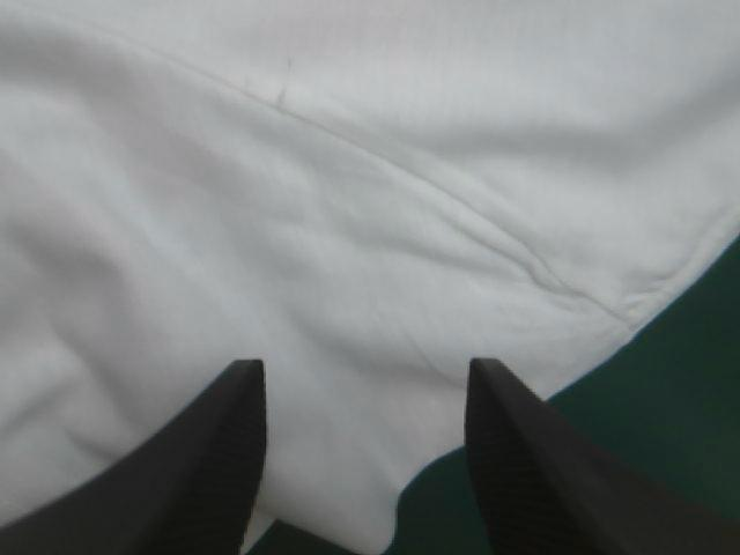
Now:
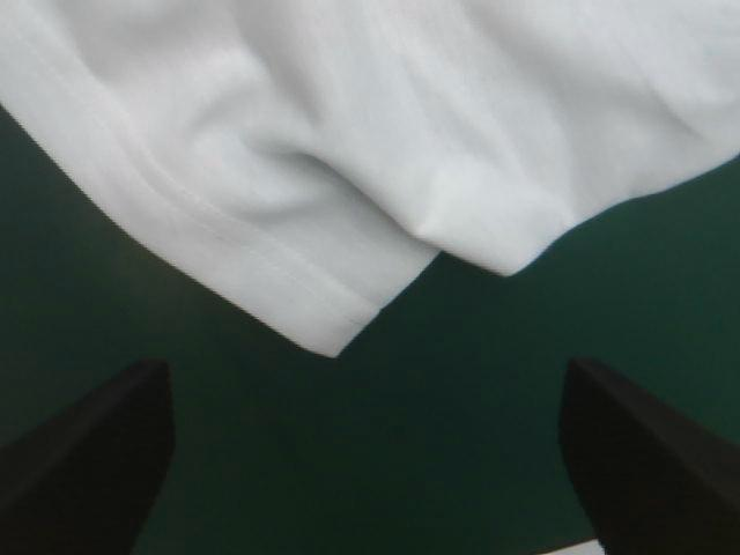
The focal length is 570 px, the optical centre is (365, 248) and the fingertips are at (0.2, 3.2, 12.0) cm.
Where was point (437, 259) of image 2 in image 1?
[273, 527]
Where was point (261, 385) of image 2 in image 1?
out of view
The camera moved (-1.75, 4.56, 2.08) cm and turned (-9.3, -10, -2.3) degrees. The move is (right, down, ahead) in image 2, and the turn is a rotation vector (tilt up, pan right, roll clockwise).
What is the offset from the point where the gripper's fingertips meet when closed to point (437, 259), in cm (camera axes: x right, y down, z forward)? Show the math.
In image 1: (273, 527)
Lens distortion: small
Corrected for the turn = (273, 527) rotated by (9.3, 10, 2.3) degrees = (367, 415)
Parallax in y = 415 − 259 = 156 px
Pixels from centre = 415 − 248 = 167 px
Depth = (focal length × move down − pixels from centre × move ahead) / parallax = (570 × 4.56 − 167 × 2.08) / 156 = (2599.2 − 347.36) / 156 = 2251.84 / 156 = 14.4 cm
Right of the camera = (x − centre x) × depth / focal length = (437 − 365) × 14.4 / 570 = 1.8 cm
Down from the camera = (y − centre y) × depth / focal length = (259 − 248) × 14.4 / 570 = 0.3 cm
From the fingertips = (right, down, depth) − fingertips = (1.8, 0.3, 14.4) − (0.2, 3.2, 12.0) = (1.6, -2.9, 2.4) cm
Would closing now pinch that exact spot? no
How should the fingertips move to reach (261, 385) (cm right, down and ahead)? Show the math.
In image 1: out of view, so can't triangulate
Depth ≈ 17.0 cm
Right of the camera = (x − centre x) × depth / focal length = (261 − 365) × 17.0 / 570 = -3.1 cm
Down from the camera = (y − centre y) × depth / focal length = (385 − 248) × 17.0 / 570 = 4.1 cm
From the fingertips = (right, down, depth) − fingertips = (-3.1, 4.1, 17.0) − (0.2, 3.2, 12.0) = (-3.3, 0.9, 5.0) cm
Would closing now pinch that exact spot? no
